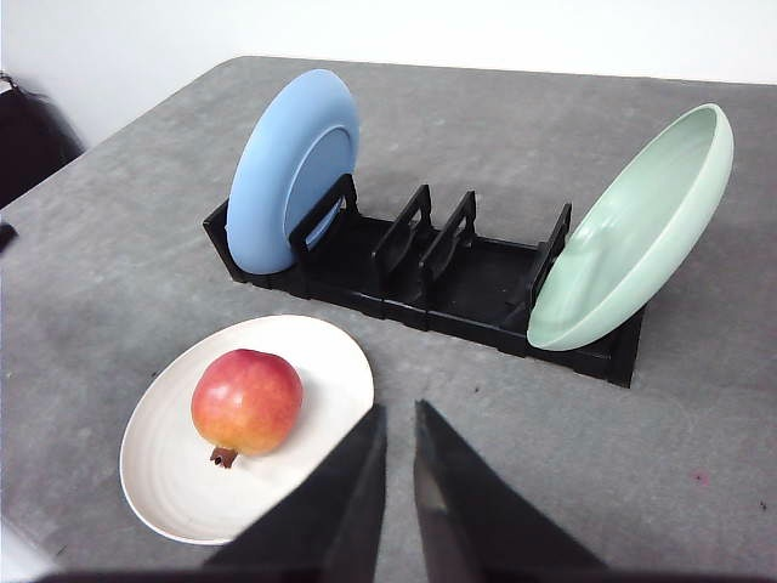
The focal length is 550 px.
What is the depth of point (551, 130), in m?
0.676
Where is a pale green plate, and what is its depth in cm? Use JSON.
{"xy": [644, 225], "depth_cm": 42.9}
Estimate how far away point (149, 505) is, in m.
0.397
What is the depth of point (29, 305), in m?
0.623
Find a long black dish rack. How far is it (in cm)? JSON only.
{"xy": [449, 279], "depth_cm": 52.4}
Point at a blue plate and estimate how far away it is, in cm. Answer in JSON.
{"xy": [304, 142], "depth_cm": 45.6}
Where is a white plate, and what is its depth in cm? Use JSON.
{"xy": [192, 501], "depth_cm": 40.7}
